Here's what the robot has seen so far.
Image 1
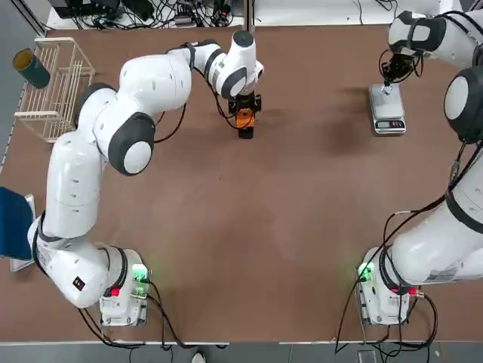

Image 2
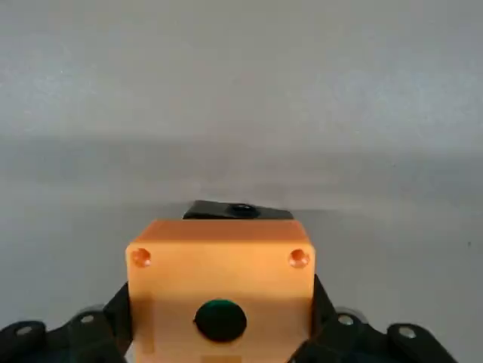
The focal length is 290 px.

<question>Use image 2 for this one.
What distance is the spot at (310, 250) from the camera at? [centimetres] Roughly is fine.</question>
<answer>12</answer>
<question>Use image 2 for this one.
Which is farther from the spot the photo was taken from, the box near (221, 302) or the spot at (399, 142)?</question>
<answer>spot at (399, 142)</answer>
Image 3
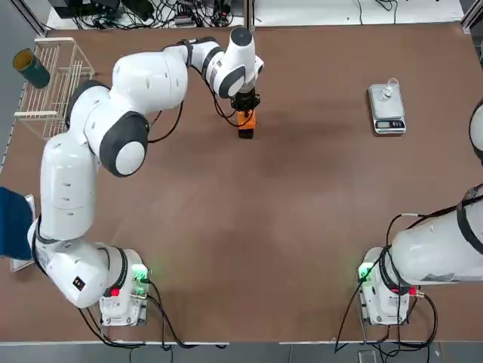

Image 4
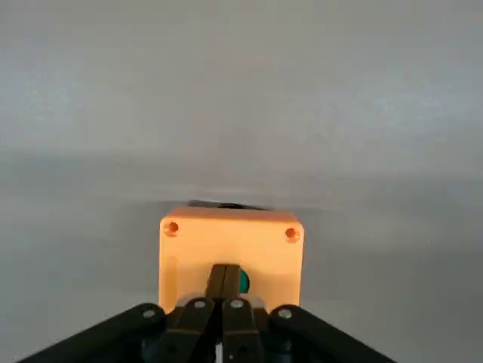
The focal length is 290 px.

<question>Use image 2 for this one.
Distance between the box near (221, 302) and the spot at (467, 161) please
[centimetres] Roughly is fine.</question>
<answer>19</answer>
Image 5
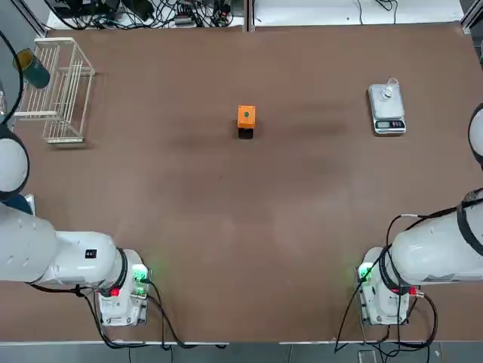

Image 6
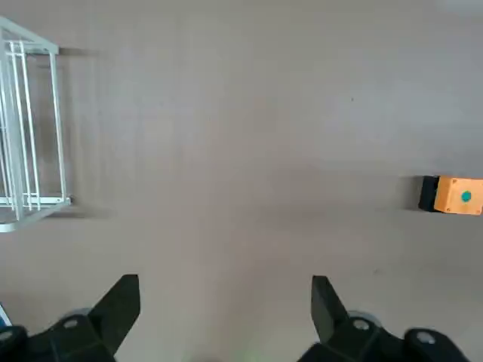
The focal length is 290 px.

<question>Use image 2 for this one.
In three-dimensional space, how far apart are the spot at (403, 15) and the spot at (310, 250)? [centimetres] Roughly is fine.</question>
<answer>16</answer>
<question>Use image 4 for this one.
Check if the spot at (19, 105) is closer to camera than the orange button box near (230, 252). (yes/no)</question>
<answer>No</answer>
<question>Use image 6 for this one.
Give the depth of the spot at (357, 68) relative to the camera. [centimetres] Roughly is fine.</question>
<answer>60</answer>
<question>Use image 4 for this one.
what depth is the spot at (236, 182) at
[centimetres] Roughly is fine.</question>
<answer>23</answer>
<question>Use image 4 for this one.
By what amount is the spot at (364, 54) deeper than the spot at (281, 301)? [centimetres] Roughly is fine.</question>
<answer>6</answer>
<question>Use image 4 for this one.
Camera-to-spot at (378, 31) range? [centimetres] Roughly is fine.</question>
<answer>21</answer>
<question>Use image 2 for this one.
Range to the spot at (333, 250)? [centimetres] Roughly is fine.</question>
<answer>21</answer>
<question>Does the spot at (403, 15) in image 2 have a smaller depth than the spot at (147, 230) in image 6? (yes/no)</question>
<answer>Yes</answer>
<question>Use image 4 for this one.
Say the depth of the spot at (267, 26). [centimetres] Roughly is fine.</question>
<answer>21</answer>
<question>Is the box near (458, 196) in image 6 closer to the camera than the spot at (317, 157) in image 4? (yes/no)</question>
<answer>No</answer>
